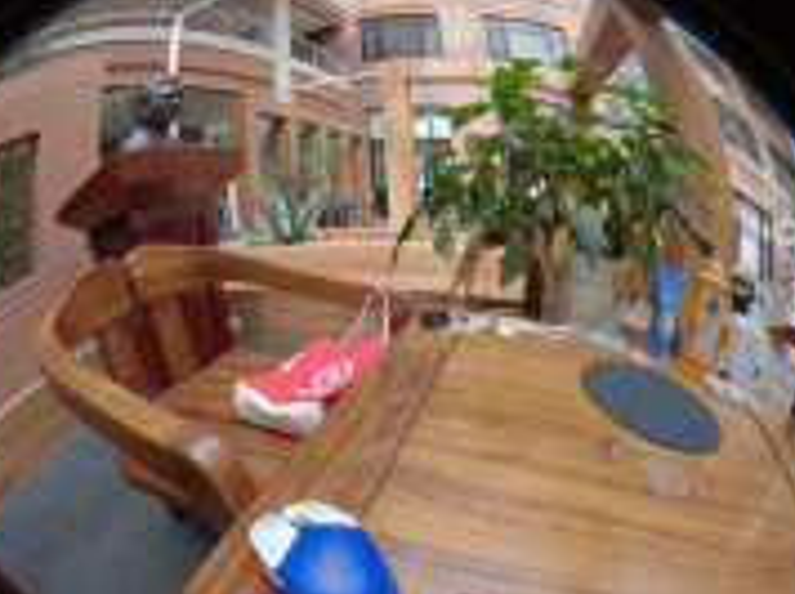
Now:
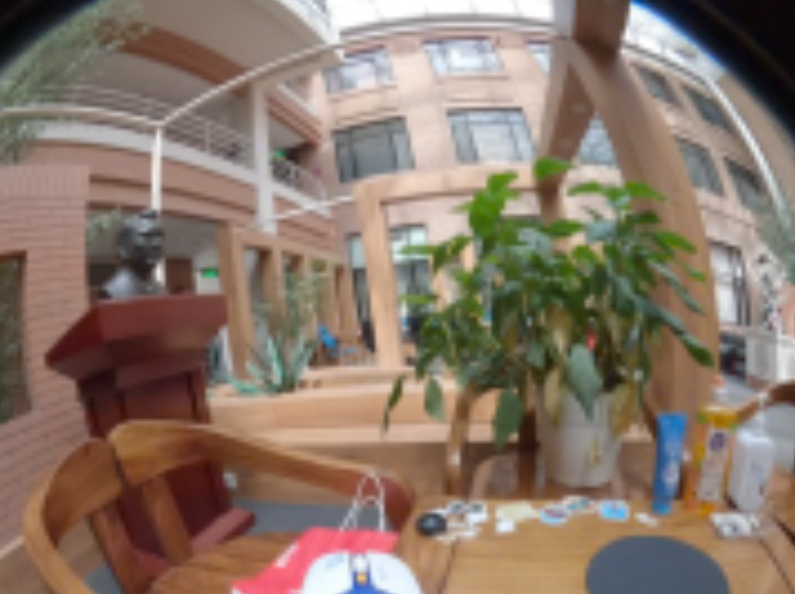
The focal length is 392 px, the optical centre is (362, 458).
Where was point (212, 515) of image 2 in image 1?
[216, 352]
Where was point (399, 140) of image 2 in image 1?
[430, 32]
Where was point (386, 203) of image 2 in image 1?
[410, 81]
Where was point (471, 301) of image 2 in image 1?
[488, 162]
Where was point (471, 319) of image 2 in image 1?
[486, 178]
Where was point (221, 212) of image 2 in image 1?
[236, 84]
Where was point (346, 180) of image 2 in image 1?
[369, 60]
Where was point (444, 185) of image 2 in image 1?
[473, 73]
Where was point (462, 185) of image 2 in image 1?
[491, 76]
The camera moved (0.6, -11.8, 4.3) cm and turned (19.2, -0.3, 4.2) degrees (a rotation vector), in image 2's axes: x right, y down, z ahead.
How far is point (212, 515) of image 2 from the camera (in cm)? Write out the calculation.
In image 1: (216, 352)
Lens distortion: too large to triangulate
Depth ≈ 169.1 cm
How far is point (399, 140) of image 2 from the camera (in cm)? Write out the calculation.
In image 1: (430, 32)
Lens distortion: too large to triangulate
Depth ≈ 589.7 cm
